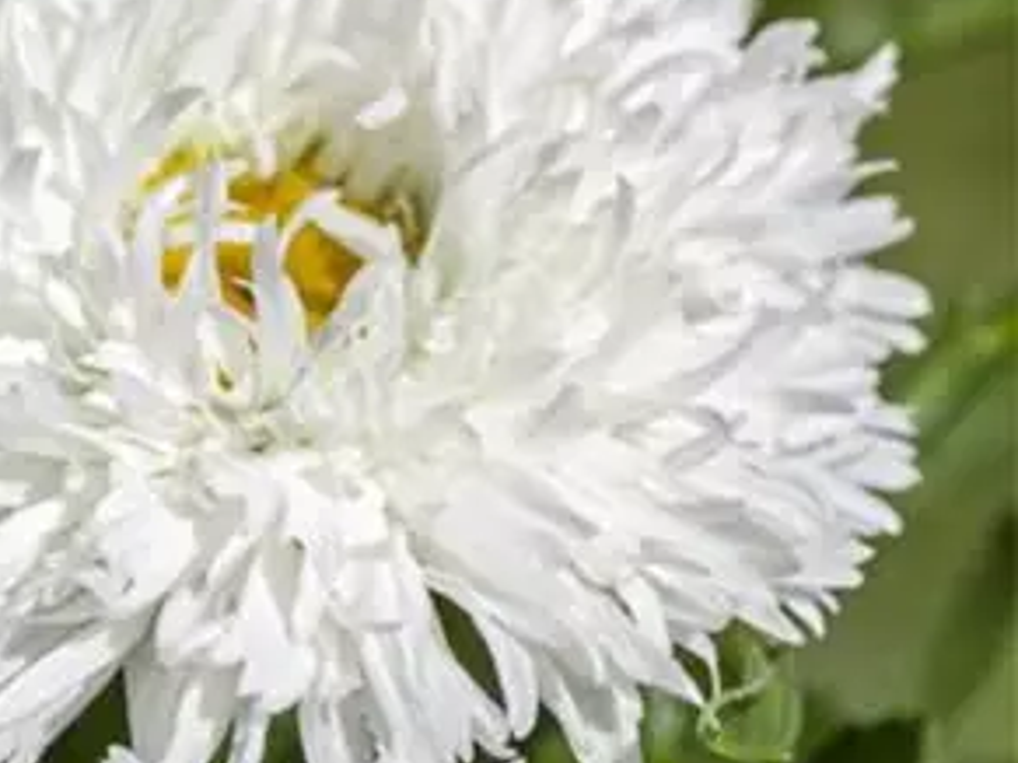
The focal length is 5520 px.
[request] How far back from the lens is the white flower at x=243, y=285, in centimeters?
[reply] 34.0 cm
